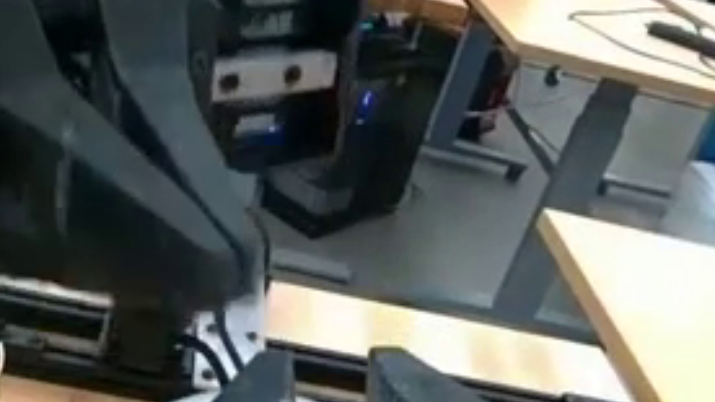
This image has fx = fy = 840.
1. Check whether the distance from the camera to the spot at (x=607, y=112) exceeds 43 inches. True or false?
True.
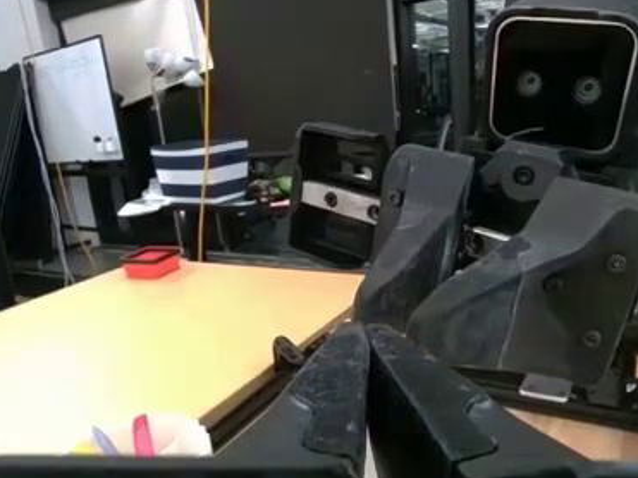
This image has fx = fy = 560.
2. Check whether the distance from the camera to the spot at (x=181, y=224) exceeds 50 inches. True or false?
True.
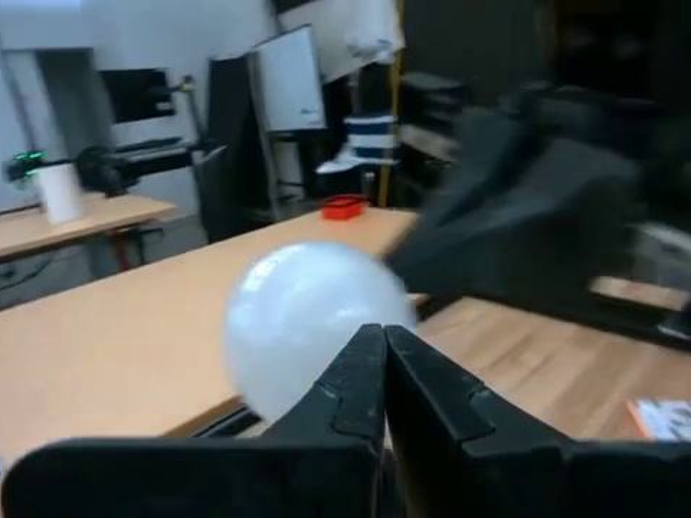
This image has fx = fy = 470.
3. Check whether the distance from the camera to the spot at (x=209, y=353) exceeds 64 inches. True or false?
False.
